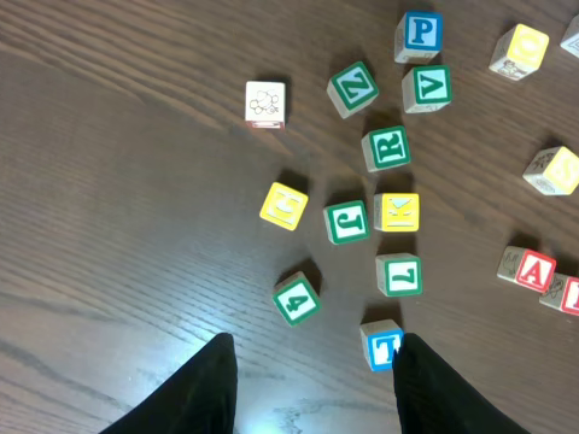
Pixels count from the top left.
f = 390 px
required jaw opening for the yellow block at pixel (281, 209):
30 millimeters
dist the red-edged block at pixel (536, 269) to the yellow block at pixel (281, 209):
216 millimeters
